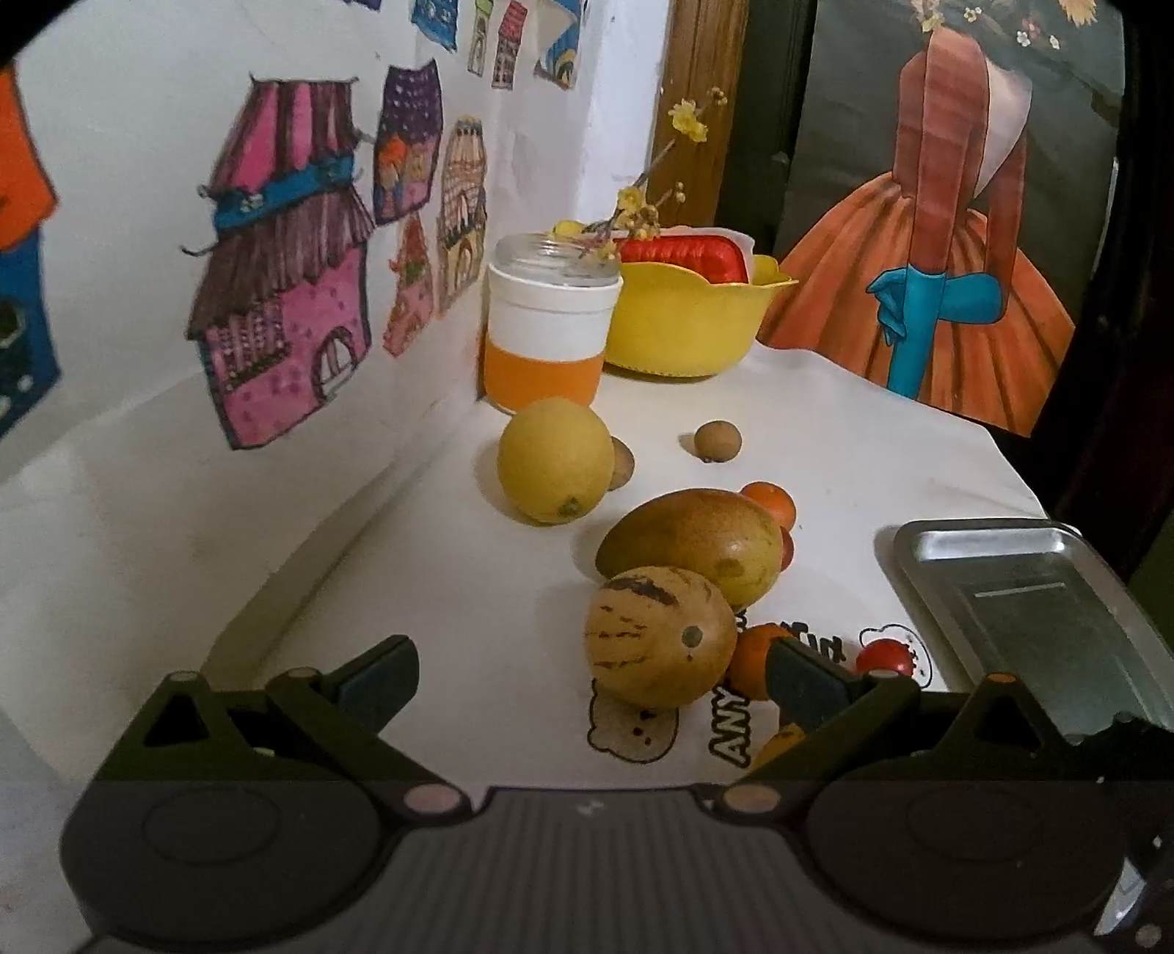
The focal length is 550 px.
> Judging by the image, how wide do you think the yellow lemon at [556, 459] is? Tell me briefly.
About 5.6cm.
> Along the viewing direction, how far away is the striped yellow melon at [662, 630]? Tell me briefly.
Somewhere near 16.5cm.
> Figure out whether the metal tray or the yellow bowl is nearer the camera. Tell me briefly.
The metal tray is closest.
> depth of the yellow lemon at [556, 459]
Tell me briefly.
Somewhere near 23.6cm.
